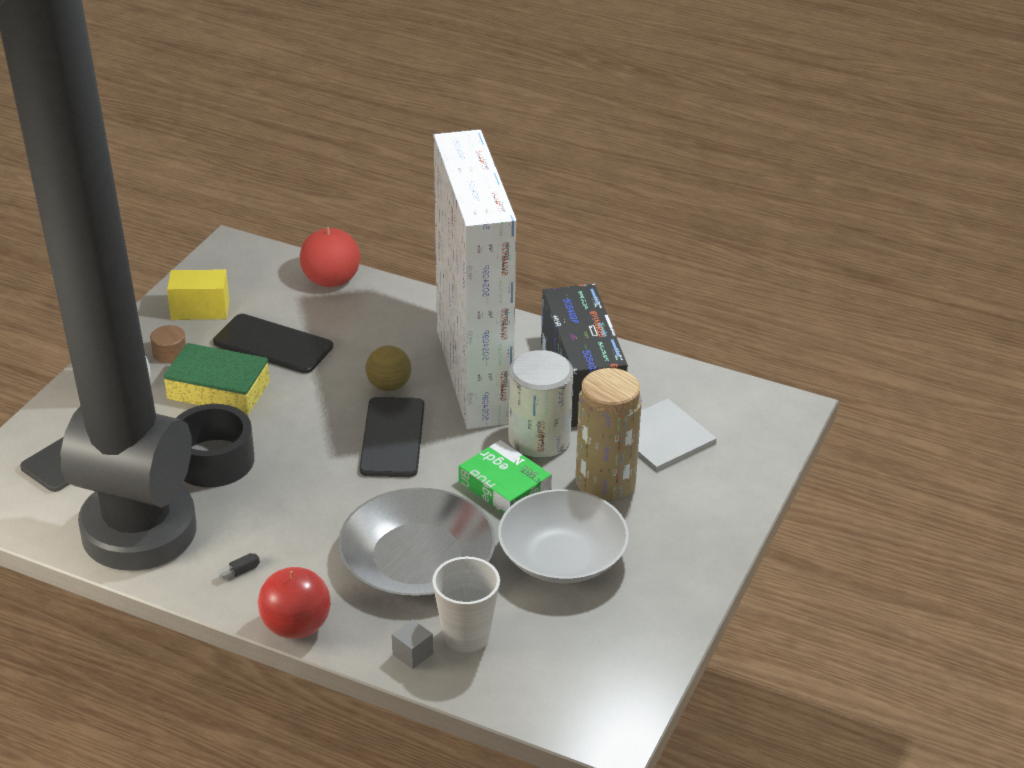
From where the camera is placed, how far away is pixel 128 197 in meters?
3.701

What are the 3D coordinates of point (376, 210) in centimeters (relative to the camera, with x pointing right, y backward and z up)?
(-27.5, -367.4, 35.2)

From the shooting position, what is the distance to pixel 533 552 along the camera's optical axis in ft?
6.581

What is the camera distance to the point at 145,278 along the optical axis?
3476 millimetres

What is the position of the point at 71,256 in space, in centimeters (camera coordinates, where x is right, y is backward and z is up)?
(-42.3, -173.6, 12.2)

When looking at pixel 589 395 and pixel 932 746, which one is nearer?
pixel 589 395

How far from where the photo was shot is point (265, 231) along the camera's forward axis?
360.9cm

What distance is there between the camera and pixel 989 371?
3.277 m

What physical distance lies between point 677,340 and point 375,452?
1.306m

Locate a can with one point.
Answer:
[540, 403]

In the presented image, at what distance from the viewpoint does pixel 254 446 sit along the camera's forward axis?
7.050 feet

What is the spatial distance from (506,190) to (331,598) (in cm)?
190.5

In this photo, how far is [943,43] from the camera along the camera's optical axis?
4.271m

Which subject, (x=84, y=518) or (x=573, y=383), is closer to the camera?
(x=84, y=518)

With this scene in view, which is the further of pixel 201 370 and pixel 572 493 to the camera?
pixel 201 370

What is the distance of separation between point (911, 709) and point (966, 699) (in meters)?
0.087

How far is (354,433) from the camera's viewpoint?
2170mm

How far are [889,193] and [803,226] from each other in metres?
0.233
